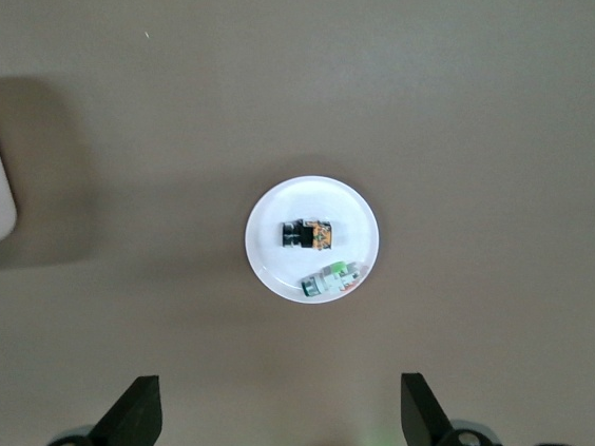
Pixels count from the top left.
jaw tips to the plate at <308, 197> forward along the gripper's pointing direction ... 40 cm
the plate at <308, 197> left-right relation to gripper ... right
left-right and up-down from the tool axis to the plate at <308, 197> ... 2 cm to the right, 6 cm up
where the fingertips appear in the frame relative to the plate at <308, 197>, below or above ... below
